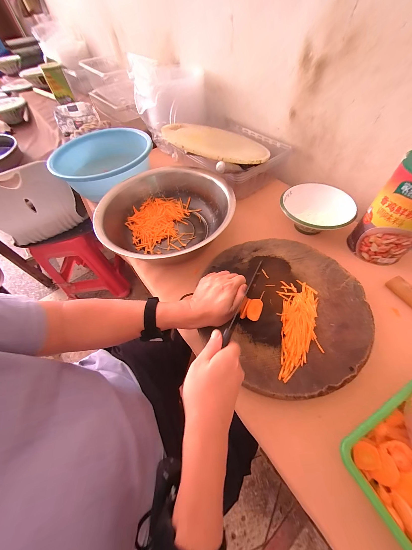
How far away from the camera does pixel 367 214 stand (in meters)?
0.481

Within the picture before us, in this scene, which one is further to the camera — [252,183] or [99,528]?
[252,183]

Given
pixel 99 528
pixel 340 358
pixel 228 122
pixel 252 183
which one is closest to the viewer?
pixel 99 528

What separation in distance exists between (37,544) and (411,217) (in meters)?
0.694

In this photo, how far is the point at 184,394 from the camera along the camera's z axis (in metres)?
0.252

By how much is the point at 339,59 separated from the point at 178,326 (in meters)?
0.724

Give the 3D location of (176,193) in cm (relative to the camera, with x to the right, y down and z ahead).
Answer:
(-9.9, -27.4, 68.0)

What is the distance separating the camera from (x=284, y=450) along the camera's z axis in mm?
368

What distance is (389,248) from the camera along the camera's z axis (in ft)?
1.542

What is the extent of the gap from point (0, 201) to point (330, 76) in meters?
1.149

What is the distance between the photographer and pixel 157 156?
3.089 feet

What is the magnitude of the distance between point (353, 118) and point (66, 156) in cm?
96.1

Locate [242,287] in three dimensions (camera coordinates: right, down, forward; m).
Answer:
(0.072, 0.024, 0.395)

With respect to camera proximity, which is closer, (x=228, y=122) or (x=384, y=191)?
(x=384, y=191)

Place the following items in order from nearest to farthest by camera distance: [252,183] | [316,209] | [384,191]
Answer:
1. [384,191]
2. [316,209]
3. [252,183]

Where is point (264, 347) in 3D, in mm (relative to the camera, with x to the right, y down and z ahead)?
(112, 137, 385)

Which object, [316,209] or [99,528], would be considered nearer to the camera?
[99,528]

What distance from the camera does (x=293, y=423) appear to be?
14.53 inches

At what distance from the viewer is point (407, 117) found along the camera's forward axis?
44.6 cm

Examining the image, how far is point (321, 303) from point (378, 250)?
21.7cm

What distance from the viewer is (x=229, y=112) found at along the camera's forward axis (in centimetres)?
80.8

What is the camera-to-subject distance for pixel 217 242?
1.895 feet

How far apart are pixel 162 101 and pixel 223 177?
40.9 cm
